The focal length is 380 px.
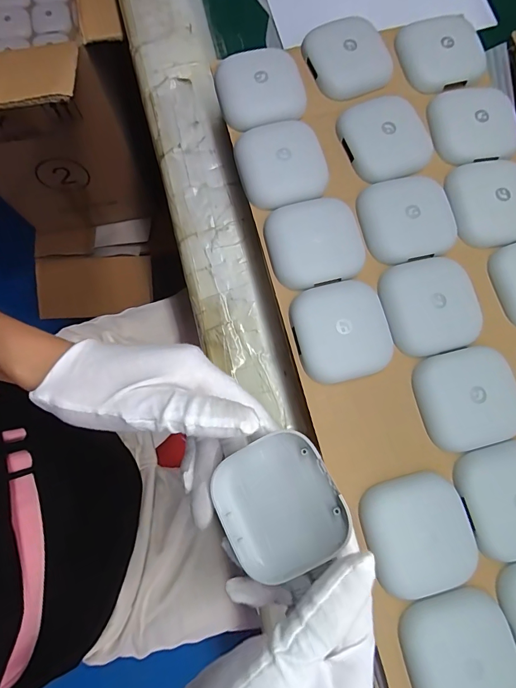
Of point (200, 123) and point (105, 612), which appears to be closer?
point (200, 123)

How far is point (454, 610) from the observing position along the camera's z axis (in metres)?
0.23

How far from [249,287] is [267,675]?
0.799ft

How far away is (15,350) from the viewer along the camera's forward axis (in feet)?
0.74

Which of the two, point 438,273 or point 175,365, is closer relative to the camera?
point 175,365

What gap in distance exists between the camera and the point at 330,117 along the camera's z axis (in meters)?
0.30

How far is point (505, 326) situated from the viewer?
275 mm

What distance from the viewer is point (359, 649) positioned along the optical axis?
0.18 metres

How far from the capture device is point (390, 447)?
0.25m

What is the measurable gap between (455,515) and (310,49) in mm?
358

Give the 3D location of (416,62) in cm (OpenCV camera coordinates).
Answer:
(12.6, -22.4, 30.6)

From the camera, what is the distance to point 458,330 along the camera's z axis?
259mm

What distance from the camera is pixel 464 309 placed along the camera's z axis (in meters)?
0.26

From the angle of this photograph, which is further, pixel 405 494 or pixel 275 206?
pixel 275 206

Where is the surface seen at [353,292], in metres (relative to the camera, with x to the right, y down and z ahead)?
(0.066, -0.035, 0.264)

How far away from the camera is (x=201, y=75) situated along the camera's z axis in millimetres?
353

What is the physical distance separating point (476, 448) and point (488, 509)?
3.6 centimetres

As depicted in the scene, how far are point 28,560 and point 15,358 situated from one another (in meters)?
0.18

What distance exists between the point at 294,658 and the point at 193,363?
0.464 ft

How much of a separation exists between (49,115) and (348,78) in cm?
40.8

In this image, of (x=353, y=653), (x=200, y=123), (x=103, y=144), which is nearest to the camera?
(x=353, y=653)

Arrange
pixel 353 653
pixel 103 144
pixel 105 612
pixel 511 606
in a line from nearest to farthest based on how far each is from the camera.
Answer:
pixel 353 653 < pixel 511 606 < pixel 105 612 < pixel 103 144

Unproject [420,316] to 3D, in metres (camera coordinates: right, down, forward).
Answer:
(0.111, -0.018, 0.261)
